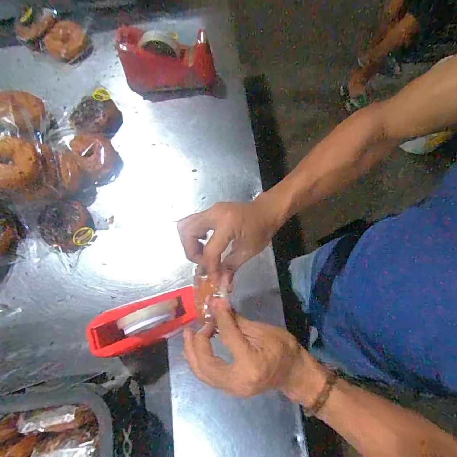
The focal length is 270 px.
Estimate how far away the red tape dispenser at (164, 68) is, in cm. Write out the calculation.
Opposite edges: (117, 30), (225, 96)
Real size ≈ 28.9 cm
Size in the image = √((225 − 117)² + (96 − 30)²) = 127 px
Depth = focal length × real size / size in the image = 270 × 28.9 / 127 = 61.4 cm
